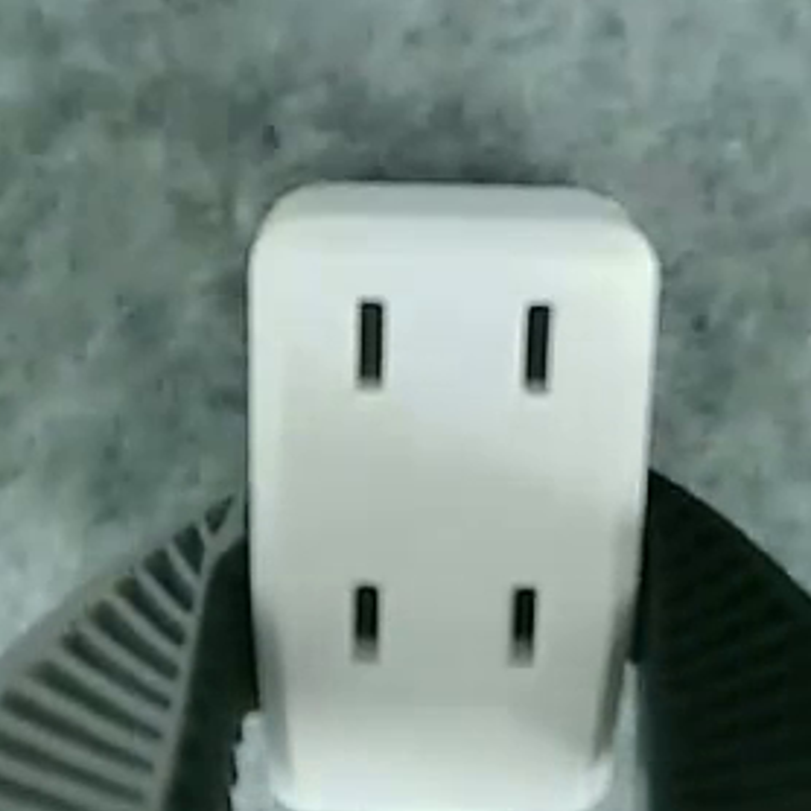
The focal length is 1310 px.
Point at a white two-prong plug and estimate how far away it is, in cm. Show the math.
Pixel: (450, 339)
Edge pixels: (252, 523), (640, 523)
Size in the image = 640 - 252 = 388 px
True size: about 3.0 cm
Distance = focal length * true size / size in the image = 1310 * 3.0 / 388 = 10.1 cm
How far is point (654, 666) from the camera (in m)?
0.094
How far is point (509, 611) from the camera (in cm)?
10.2
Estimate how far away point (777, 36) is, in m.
0.110
